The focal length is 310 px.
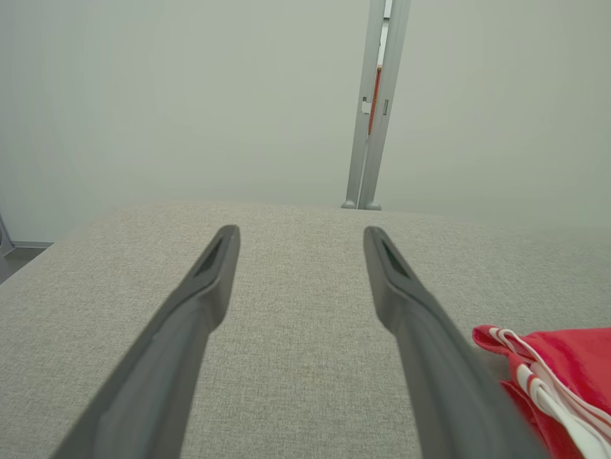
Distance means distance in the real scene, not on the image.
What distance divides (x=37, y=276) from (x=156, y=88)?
0.535 metres

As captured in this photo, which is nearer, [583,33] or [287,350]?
[287,350]

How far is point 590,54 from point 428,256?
0.720m

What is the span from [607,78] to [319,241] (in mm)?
840

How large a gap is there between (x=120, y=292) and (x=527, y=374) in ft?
1.133

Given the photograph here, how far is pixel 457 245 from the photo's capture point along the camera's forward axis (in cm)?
41.2

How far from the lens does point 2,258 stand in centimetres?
65.4

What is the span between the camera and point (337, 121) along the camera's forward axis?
746mm

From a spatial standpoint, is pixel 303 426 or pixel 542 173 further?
pixel 542 173

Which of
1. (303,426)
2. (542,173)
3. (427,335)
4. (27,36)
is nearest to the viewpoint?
(427,335)

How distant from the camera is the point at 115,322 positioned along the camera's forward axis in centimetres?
27.0

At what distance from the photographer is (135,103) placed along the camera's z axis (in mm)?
708

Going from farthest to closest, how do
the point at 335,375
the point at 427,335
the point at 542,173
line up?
the point at 542,173, the point at 335,375, the point at 427,335

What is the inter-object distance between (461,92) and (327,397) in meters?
0.744

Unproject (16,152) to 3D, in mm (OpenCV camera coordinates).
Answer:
(-754, -202, 745)

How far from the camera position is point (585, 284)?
0.353 metres

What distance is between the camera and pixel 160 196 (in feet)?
2.707

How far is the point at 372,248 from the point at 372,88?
0.709 meters

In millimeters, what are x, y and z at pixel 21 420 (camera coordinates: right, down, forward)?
(-193, 131, 196)

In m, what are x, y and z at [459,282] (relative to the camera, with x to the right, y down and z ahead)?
(0.166, 0.056, 0.342)

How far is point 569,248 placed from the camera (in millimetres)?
430

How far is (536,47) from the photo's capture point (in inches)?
26.48

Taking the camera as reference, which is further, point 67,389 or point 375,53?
point 375,53
